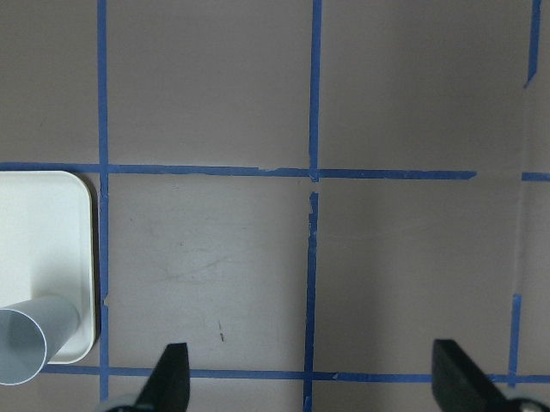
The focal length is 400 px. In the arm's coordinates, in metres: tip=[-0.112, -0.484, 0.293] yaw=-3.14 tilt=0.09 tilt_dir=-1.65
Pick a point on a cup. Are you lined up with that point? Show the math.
Cup: at (43, 328)
Spot straight below the gripper: (288, 251)
Gap right in the picture: about -0.242 m
Gap up in the picture: about -0.062 m
Picture right, in the arm's axes = (cos(yaw), sin(yaw)) = (cos(-3.14), sin(-3.14)) = (-1.000, -0.002)
Picture up, in the arm's axes = (-sin(yaw), cos(yaw)) = (0.002, -1.000)
Move = gap right * picture right + gap up * picture up = -0.242 * (-1.000, -0.002) + (-0.062) * (0.002, -1.000) = (0.242, 0.062) m
Target = tip + move = (-0.112, -0.484) + (0.242, 0.062) = (0.130, -0.422) m
Distance to move = sqrt(0.242^2 + 0.062^2) = 0.250 m
Lined up (within 0.02 m)? 0.250 >= 0.02, so no
